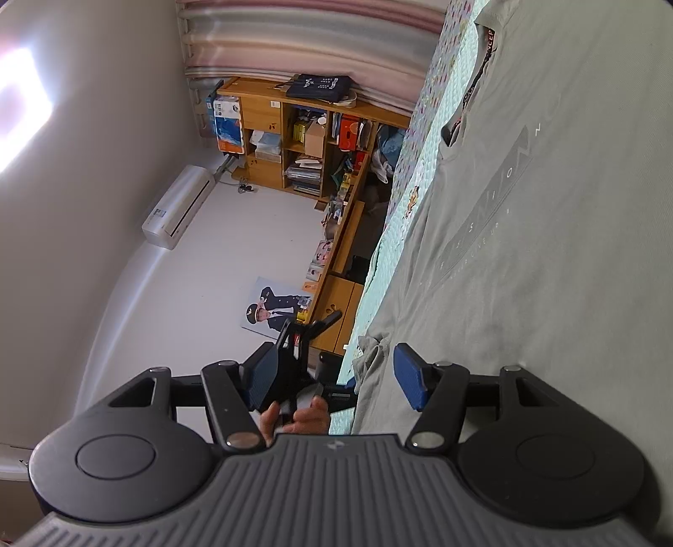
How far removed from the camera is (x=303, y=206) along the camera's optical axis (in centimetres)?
274.0

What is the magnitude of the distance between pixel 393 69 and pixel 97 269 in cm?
264.5

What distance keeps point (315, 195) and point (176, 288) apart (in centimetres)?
143.6

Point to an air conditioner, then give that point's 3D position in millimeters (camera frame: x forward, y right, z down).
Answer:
(179, 206), at (2414, -1355, -572)

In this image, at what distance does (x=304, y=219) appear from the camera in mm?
2664

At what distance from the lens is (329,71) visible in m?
1.94

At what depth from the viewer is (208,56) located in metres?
2.03

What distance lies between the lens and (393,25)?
1.53m

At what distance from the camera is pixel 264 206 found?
2.70 meters

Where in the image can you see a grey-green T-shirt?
(547, 236)

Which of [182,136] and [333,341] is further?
[182,136]

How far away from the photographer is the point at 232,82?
2.07 meters

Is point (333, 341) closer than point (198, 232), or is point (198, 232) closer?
point (333, 341)

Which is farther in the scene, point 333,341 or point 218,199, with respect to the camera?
point 218,199

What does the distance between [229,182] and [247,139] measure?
0.58 m

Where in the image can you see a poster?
(274, 309)

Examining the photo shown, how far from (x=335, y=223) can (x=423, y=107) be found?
4.950 feet

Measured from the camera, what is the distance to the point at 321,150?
2.27 m

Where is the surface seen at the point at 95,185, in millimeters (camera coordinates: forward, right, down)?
(1722, -1766, -640)

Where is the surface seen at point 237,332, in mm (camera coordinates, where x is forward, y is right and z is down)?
(2125, -706, 417)
